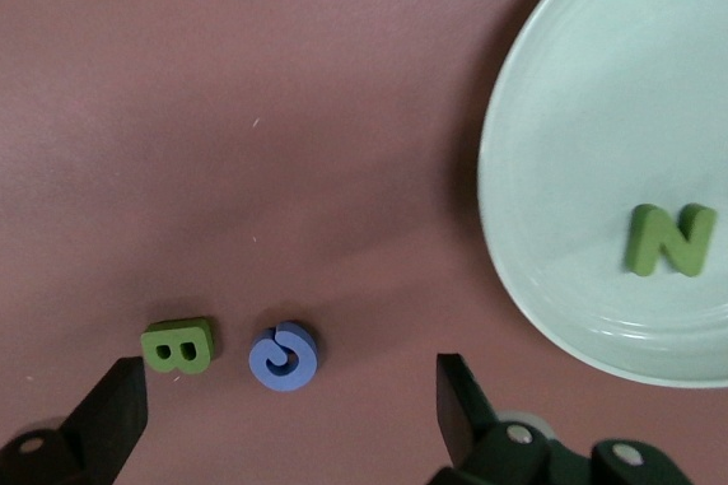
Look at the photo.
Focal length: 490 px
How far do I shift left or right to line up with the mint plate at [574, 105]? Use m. 0.113 m to the right
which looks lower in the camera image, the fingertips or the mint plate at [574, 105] the fingertips
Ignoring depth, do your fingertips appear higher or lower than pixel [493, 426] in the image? higher
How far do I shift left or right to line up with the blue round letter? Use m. 0.007 m to the left
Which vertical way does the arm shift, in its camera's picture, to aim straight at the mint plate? up
